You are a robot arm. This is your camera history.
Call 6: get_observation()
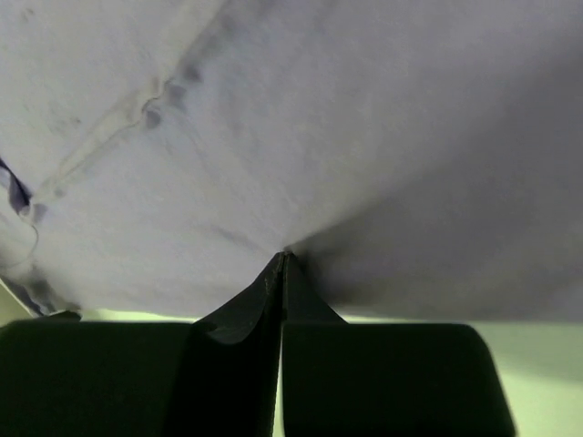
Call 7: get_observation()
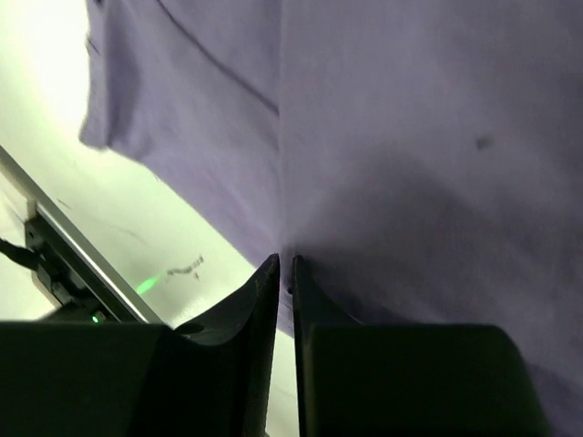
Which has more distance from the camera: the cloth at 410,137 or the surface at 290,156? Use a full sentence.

Ranking the surface at 290,156 and the cloth at 410,137 by depth, the farther comes out as the surface at 290,156.

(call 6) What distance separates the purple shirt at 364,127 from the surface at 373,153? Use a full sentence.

The Euclidean distance from the purple shirt at 364,127 to the surface at 373,153 measures 8 mm.

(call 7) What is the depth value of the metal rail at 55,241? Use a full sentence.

The image puts the metal rail at 55,241 at a depth of 275 mm.

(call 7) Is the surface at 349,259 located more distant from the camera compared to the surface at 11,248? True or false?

False.

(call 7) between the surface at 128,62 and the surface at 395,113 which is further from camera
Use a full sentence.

Of the surface at 128,62 and the surface at 395,113, the one with the larger depth is the surface at 128,62.

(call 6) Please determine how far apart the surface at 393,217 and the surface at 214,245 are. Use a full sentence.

Measured in 3D, the distance from the surface at 393,217 to the surface at 214,245 is 97 mm.

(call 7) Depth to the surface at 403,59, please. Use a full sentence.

Seen from the camera, the surface at 403,59 lies at a depth of 96 mm.

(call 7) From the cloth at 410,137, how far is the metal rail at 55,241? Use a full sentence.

The segment joining the cloth at 410,137 and the metal rail at 55,241 has a length of 284 mm.

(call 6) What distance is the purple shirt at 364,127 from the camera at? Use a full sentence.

The purple shirt at 364,127 has a depth from the camera of 97 mm.

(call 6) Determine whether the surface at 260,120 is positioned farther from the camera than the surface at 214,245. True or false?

False.

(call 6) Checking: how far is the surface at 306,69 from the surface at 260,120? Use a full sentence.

Measured in 3D, the distance from the surface at 306,69 to the surface at 260,120 is 25 mm.

